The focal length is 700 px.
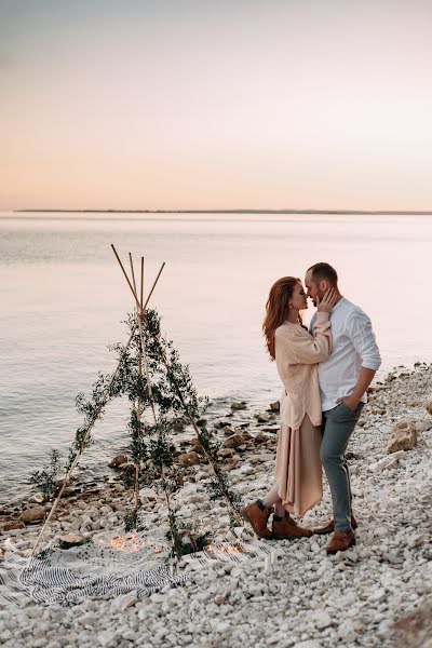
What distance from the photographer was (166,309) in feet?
117

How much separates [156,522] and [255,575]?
3017 millimetres

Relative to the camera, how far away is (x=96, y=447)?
537 inches

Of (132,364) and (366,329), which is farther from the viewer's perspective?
(132,364)

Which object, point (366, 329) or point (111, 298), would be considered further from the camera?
point (111, 298)

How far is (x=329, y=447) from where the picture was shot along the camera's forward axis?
635 cm

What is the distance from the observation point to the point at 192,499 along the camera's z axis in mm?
9711

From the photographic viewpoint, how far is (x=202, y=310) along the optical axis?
35188mm

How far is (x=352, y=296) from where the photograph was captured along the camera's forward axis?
139 feet

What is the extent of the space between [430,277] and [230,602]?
52450 millimetres

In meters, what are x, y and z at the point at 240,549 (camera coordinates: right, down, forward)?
(0.24, 2.22, 6.95)

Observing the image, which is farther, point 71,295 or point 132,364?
point 71,295

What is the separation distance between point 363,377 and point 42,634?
3416 millimetres

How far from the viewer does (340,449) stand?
636 cm

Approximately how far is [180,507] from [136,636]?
3.91 meters

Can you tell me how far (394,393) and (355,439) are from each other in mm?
4425

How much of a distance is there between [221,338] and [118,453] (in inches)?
541

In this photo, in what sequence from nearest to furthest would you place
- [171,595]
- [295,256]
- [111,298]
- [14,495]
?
[171,595], [14,495], [111,298], [295,256]

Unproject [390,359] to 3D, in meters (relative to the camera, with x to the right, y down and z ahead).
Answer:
(5.68, 1.14, 22.94)

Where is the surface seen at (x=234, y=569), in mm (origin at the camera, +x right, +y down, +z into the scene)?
(172, 2242, 6422)

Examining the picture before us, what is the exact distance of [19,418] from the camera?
15.9m

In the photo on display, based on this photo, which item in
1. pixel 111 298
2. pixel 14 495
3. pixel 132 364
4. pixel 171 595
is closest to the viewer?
pixel 171 595

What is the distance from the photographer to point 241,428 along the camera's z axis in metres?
14.6
